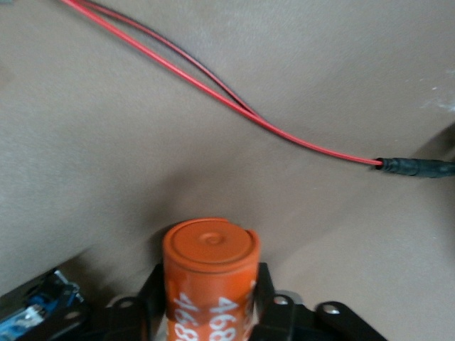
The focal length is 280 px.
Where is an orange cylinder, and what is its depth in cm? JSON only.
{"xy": [210, 253], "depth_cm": 12.4}
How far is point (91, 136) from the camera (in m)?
0.13
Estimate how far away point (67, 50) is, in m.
0.12
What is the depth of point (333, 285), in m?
0.18
